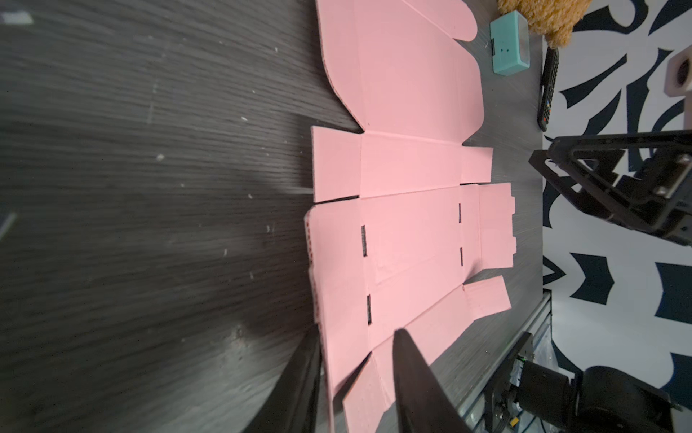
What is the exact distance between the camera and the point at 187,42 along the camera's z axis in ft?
0.322

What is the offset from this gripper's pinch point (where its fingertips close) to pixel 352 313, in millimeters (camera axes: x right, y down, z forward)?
(-1, 10, 55)

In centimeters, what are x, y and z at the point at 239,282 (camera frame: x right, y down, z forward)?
(-5.4, 3.3, 11.2)

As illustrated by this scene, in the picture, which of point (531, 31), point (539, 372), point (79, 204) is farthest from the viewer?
point (531, 31)

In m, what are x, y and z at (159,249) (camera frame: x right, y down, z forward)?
(-0.075, 0.015, 0.093)

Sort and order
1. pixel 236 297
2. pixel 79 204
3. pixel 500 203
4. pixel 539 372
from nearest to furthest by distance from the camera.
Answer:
pixel 79 204, pixel 236 297, pixel 500 203, pixel 539 372

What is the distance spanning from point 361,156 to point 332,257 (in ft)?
0.202

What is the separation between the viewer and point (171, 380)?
95mm

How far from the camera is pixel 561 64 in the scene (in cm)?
56.1

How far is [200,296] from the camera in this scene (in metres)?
0.102

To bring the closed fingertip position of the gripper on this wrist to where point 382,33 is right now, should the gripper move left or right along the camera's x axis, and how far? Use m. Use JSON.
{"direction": "right", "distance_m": 0.020}

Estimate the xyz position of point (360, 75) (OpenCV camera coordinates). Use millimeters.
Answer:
(4, -78, 155)

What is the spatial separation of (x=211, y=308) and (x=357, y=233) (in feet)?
0.274

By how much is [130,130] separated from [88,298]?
0.181 ft

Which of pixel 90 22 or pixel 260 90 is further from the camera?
pixel 260 90

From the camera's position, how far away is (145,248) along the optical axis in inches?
3.54

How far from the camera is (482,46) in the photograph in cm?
30.2

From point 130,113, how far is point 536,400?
0.495 metres

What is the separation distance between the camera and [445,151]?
0.743 feet

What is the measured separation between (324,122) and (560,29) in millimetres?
425

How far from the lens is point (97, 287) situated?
82 millimetres

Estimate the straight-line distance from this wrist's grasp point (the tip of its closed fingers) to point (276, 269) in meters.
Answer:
0.054

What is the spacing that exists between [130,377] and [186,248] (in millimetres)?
45

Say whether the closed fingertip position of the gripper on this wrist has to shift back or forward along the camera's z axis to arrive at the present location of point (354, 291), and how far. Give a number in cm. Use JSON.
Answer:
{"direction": "forward", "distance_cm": 5.6}

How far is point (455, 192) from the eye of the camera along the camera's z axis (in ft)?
0.786

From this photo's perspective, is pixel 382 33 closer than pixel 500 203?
Yes

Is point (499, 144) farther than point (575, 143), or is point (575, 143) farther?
point (499, 144)
